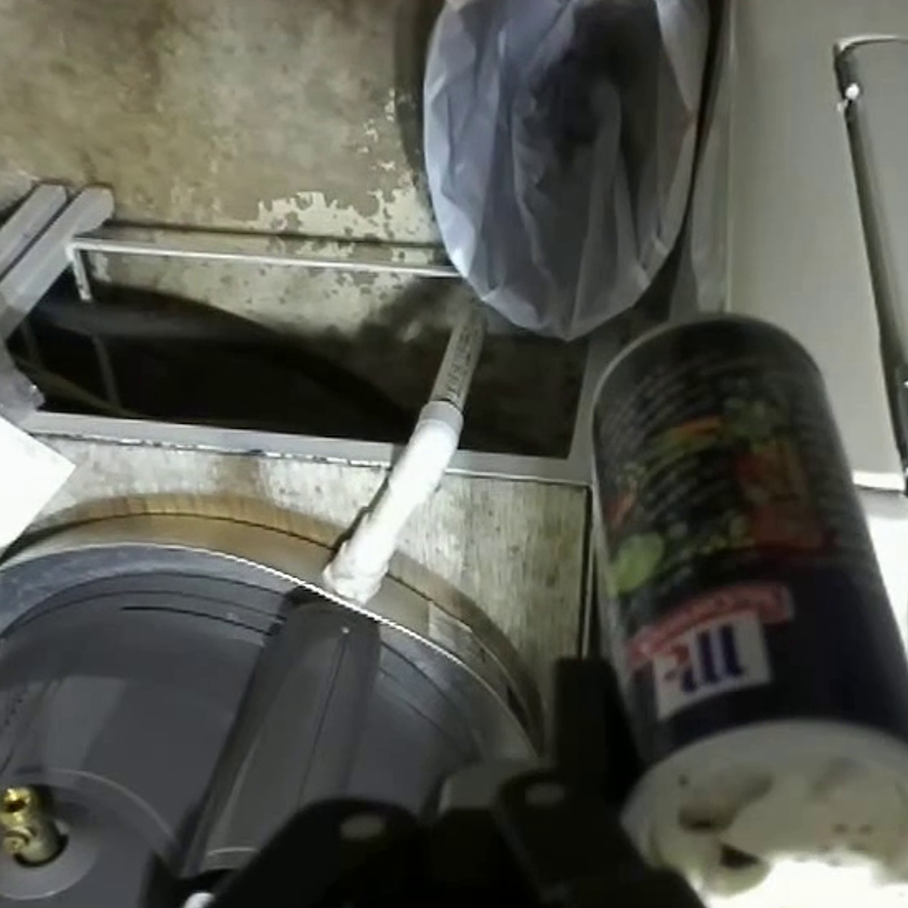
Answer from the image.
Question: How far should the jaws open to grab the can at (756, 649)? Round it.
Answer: 4 cm

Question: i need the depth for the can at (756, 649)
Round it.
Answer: 14 cm

